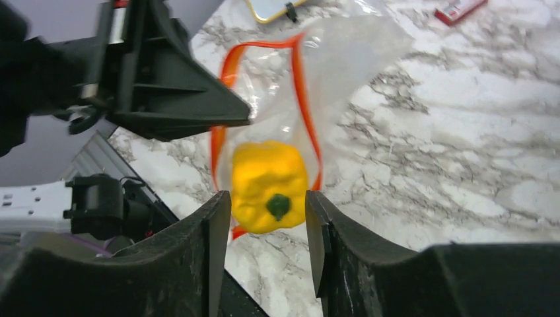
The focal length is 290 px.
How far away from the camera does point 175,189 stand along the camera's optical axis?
537mm

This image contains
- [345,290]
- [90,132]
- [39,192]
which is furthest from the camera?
[90,132]

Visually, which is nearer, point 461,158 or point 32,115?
point 32,115

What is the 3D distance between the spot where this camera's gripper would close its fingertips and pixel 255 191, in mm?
51

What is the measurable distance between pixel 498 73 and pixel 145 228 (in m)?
0.617

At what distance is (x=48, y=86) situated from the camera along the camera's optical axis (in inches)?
8.31

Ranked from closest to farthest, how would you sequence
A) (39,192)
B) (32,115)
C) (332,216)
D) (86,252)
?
(332,216)
(32,115)
(39,192)
(86,252)

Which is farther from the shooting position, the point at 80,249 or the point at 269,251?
the point at 80,249

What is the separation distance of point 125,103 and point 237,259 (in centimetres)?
32.5

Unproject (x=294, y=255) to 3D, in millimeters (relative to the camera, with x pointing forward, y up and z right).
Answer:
(419, -140, 19)

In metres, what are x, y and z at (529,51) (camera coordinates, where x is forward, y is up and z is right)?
(0.408, 0.157, 0.358)

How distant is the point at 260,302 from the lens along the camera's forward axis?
41.1 centimetres

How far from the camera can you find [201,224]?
0.096 metres

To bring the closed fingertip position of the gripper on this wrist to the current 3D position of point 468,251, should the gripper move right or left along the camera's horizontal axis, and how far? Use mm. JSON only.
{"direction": "right", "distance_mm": 29}

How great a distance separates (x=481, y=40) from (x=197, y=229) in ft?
1.727

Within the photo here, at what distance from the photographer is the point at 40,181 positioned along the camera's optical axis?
64.0cm

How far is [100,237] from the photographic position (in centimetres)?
43.7

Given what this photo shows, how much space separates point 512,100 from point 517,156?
8.3 cm

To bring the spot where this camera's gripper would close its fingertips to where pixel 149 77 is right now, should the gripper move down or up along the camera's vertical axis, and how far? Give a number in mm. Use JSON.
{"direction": "up", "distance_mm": 78}

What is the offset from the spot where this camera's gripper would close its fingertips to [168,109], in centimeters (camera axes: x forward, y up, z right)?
(4.9, 5.4, -7.2)

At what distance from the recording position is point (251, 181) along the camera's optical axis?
0.649ft

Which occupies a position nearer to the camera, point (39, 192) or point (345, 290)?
point (345, 290)

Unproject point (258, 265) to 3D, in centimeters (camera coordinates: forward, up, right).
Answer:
(43.3, -15.8, -3.6)

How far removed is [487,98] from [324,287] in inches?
17.16

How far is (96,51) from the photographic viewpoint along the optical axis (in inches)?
7.37

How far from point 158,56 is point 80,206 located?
30.7 cm

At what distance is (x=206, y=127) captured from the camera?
0.203 meters
